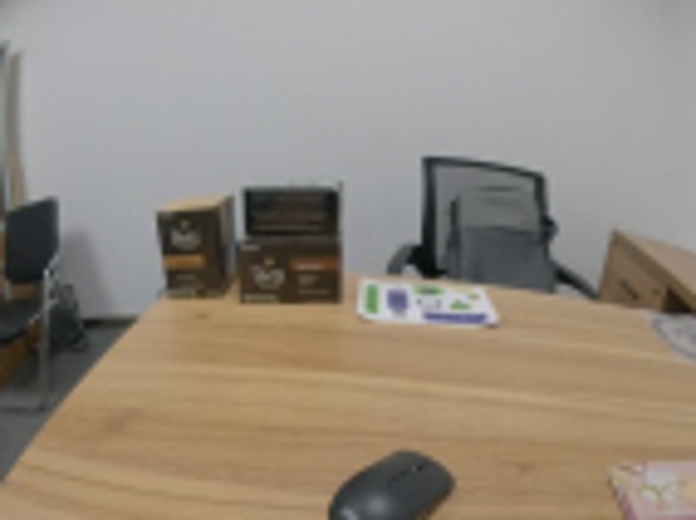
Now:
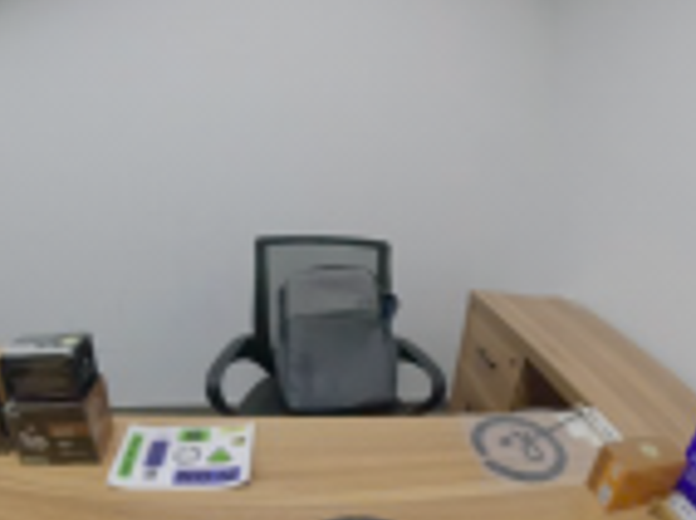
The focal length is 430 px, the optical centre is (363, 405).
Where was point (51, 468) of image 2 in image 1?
[281, 306]
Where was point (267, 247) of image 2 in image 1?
[434, 167]
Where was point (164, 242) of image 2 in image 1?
[317, 159]
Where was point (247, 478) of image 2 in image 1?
[496, 320]
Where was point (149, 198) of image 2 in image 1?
[303, 117]
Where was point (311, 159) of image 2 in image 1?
[463, 95]
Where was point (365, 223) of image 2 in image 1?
[513, 158]
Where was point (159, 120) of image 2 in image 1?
[311, 47]
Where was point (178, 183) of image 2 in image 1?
[334, 106]
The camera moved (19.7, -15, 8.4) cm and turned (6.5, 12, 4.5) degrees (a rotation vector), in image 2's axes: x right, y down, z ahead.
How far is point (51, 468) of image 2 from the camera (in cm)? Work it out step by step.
Match in image 1: (281, 306)
Lens distortion: too large to triangulate
Depth ≈ 48.3 cm
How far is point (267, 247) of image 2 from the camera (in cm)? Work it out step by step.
Match in image 1: (434, 167)
Lens distortion: too large to triangulate
Depth ≈ 120.8 cm
